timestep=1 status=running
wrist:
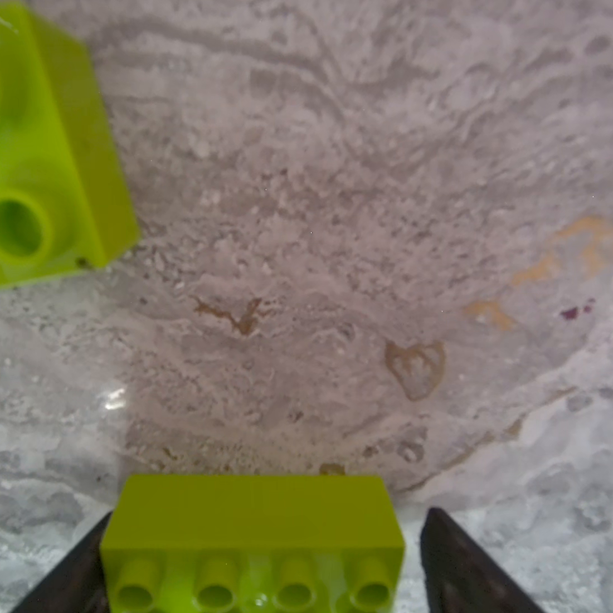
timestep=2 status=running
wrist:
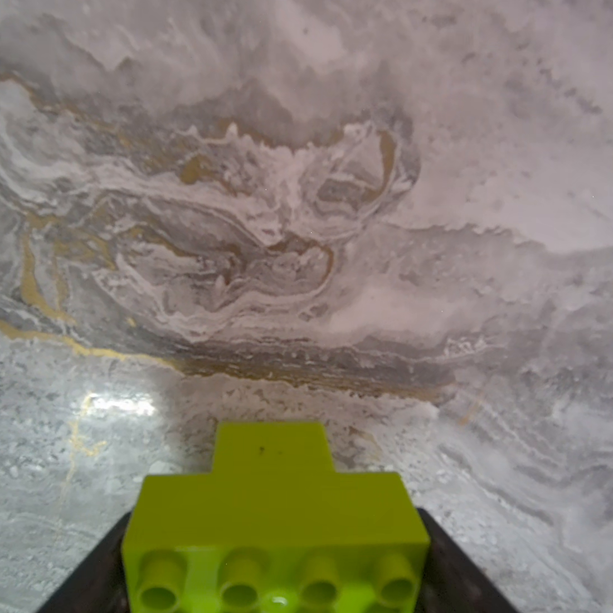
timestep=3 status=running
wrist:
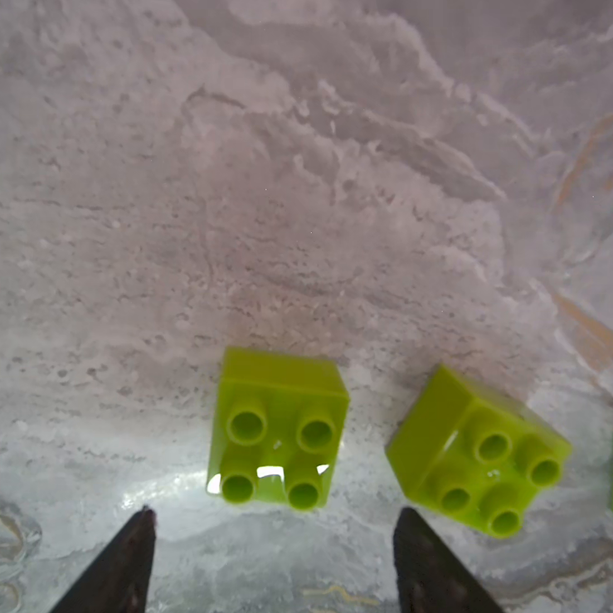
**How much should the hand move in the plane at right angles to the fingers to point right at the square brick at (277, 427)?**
Right by 0.1 centimetres and up by 2.5 centimetres

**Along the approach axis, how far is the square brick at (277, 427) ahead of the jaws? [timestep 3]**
0.7 centimetres

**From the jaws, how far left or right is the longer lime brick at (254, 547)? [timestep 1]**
Left by 0.3 centimetres

